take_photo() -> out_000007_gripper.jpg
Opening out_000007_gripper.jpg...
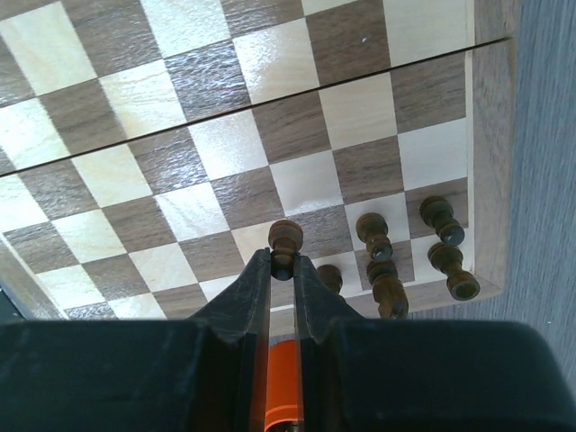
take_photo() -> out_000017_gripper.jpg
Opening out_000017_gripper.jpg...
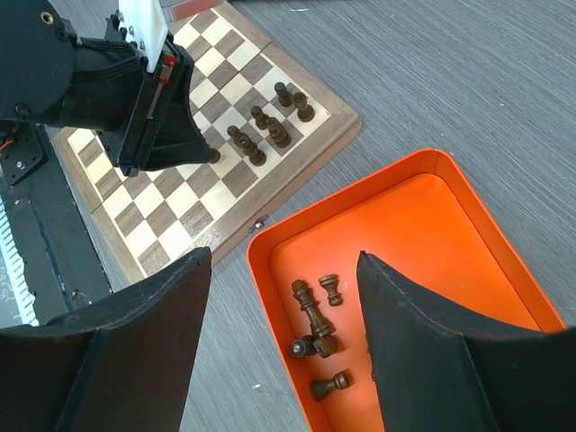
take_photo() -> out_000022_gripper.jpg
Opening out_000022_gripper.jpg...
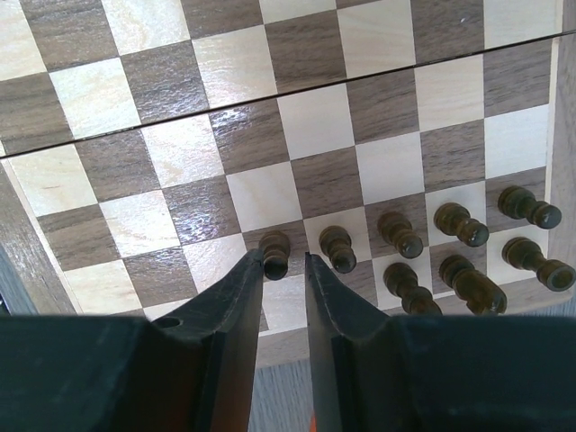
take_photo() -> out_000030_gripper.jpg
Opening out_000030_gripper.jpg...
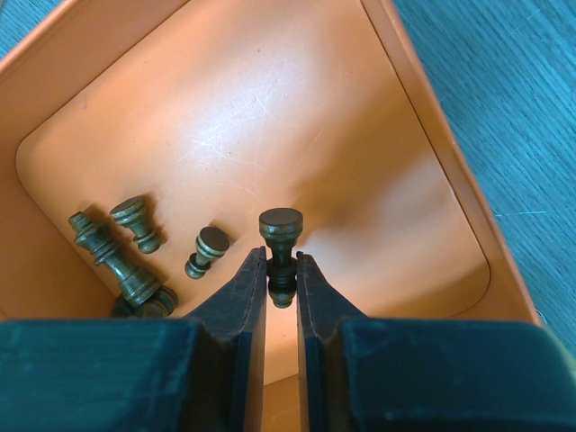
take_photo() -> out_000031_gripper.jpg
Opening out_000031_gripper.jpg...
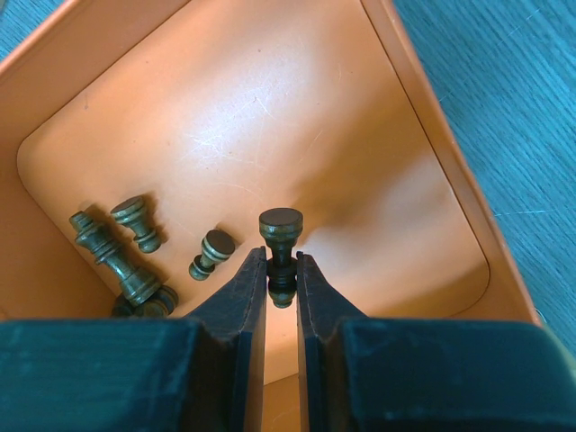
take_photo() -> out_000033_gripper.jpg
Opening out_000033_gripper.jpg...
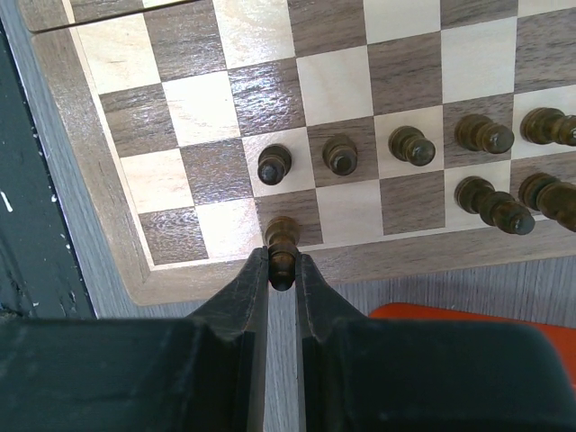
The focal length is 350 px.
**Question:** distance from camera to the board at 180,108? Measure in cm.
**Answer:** 16.0 cm

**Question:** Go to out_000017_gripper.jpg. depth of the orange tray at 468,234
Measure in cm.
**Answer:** 30.0 cm

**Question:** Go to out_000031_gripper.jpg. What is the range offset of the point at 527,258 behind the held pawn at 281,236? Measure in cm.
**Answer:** 3.5 cm

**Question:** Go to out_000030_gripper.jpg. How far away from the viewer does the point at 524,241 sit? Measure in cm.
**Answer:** 16.0 cm

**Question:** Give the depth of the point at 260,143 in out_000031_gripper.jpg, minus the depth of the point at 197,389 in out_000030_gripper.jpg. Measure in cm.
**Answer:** 11.5 cm

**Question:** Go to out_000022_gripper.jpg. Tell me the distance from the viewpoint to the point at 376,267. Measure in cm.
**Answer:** 18.3 cm

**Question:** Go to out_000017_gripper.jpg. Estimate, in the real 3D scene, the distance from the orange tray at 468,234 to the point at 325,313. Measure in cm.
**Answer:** 14.2 cm

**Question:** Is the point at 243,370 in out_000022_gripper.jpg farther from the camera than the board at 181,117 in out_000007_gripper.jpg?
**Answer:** no

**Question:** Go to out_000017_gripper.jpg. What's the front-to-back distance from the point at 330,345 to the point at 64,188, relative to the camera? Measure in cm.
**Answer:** 17.9 cm

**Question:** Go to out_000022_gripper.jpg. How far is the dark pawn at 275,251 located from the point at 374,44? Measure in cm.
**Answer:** 9.8 cm

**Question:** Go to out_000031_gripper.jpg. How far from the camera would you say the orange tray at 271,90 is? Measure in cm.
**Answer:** 14.8 cm

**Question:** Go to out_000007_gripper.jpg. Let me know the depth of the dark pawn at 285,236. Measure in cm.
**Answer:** 15.4 cm

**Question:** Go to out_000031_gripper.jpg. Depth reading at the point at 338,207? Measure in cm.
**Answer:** 16.4 cm

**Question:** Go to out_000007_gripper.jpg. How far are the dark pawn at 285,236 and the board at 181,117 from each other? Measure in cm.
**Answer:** 7.1 cm

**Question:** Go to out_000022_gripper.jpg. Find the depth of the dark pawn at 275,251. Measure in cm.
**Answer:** 15.6 cm

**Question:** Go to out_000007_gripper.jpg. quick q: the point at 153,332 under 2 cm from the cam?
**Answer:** no

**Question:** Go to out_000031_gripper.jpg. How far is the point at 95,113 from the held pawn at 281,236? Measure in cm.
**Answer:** 10.7 cm

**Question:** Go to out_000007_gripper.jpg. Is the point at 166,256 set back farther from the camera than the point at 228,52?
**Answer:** yes

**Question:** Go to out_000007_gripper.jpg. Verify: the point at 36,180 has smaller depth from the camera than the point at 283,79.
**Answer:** no

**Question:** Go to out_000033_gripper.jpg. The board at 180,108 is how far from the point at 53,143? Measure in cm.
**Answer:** 8.9 cm

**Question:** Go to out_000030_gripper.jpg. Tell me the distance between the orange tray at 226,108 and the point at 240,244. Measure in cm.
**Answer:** 6.5 cm

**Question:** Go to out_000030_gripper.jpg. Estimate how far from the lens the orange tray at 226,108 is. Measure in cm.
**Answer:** 15.2 cm

